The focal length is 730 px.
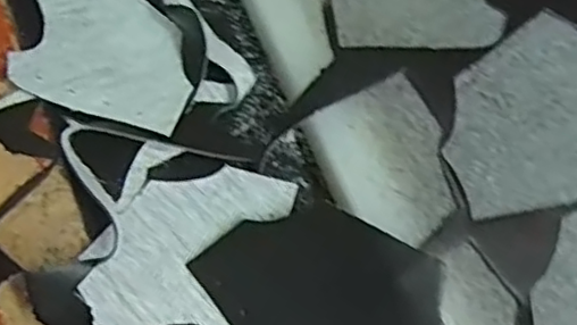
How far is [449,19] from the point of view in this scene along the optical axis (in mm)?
444

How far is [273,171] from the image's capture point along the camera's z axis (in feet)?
1.397

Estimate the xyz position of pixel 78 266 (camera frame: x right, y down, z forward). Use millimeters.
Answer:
(-104, 52, 357)

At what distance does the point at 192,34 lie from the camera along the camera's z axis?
0.440m

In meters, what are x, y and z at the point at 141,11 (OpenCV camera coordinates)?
(-0.093, -0.095, 0.458)

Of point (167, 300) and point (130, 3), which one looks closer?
point (167, 300)

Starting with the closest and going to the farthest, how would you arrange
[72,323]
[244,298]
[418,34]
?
[72,323]
[244,298]
[418,34]

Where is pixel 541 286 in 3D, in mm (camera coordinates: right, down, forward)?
(132, 65, 386)

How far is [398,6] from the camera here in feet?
1.452

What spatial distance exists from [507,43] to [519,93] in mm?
32

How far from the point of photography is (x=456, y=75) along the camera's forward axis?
426 mm

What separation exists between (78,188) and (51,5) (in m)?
0.120

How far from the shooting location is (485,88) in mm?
425

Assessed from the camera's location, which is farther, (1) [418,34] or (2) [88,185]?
(1) [418,34]

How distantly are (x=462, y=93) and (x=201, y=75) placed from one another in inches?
6.06

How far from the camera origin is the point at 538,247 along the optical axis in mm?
396

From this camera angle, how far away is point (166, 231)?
0.408 meters

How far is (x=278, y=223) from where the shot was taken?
410 mm

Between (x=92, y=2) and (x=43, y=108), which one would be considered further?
(x=92, y=2)

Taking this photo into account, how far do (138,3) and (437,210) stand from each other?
0.740 ft

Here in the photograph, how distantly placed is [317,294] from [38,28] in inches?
8.89

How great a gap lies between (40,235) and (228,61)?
149 millimetres

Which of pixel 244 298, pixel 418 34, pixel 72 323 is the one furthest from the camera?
pixel 418 34
